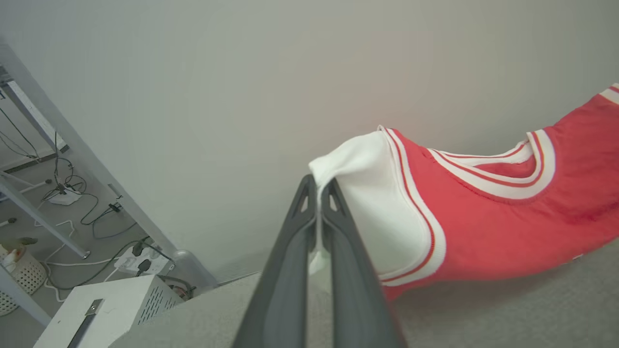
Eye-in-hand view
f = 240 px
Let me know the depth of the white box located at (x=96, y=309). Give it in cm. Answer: 53.1
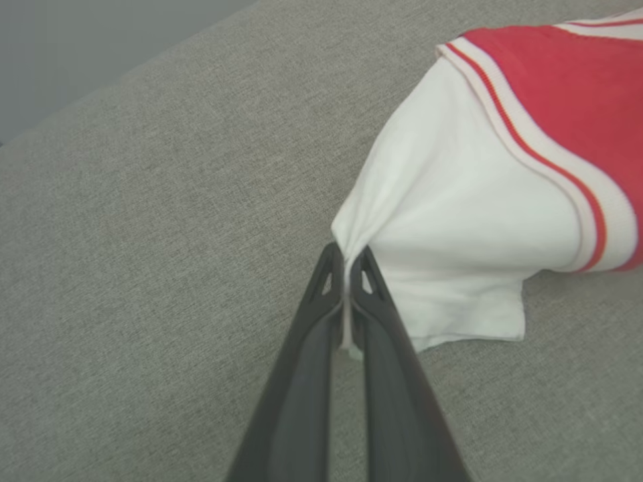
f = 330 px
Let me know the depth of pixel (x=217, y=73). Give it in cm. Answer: 22.0
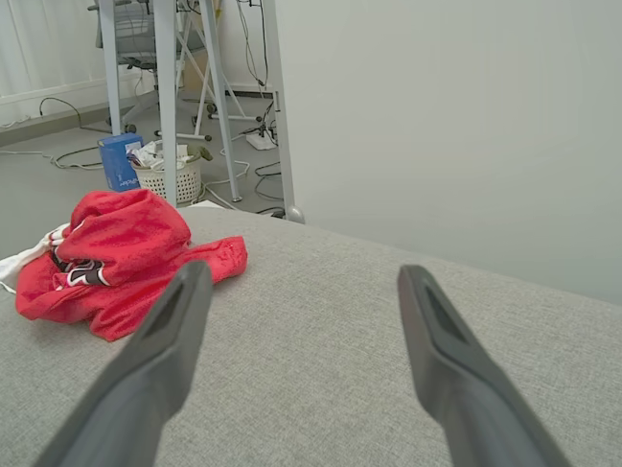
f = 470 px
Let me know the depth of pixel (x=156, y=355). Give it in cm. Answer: 8.1
